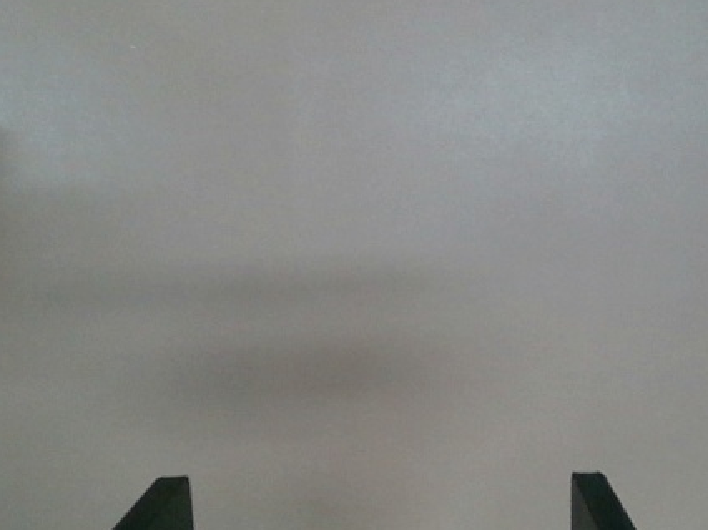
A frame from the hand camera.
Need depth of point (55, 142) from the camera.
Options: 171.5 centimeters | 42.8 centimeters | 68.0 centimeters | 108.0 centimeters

68.0 centimeters

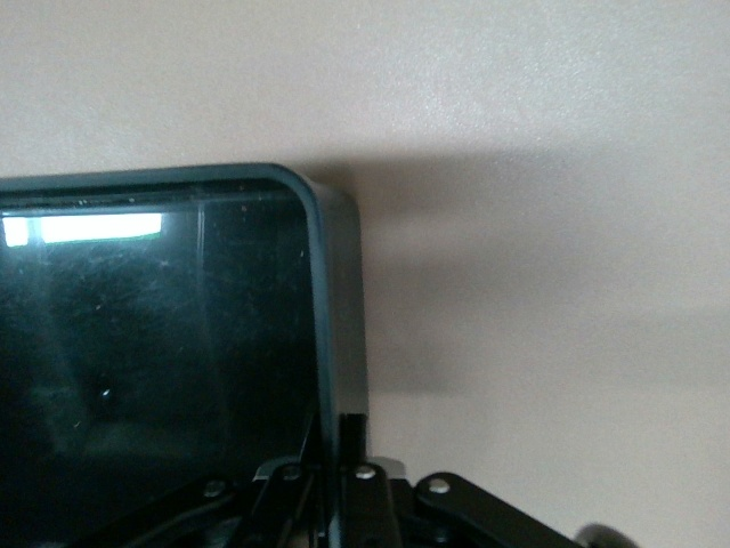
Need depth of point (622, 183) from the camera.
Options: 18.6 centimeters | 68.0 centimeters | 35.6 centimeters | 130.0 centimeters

18.6 centimeters

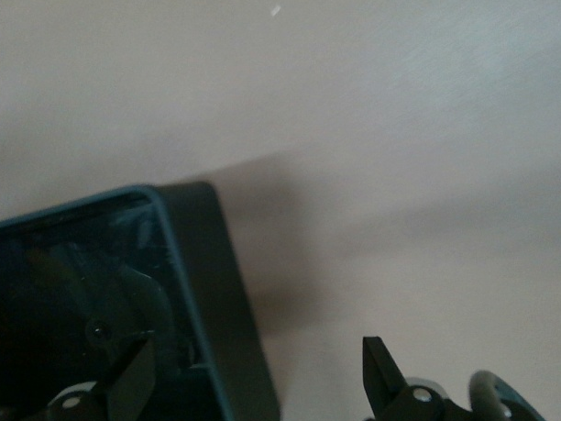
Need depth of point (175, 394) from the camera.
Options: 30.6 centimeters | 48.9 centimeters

30.6 centimeters

